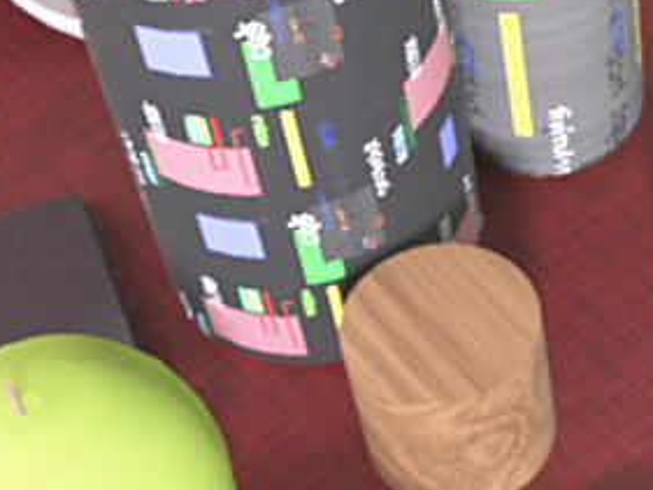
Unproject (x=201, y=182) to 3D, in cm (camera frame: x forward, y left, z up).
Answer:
(44.1, 2.8, 1.4)

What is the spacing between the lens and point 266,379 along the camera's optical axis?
494 mm

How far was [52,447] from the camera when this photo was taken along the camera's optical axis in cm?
40.5

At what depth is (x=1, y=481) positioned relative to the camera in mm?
403

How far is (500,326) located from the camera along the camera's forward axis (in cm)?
43.9

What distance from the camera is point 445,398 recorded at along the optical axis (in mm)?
429

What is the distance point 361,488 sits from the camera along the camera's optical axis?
469mm

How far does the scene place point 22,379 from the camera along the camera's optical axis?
1.370ft

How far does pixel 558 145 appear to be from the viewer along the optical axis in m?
0.508

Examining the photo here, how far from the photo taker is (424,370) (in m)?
0.435
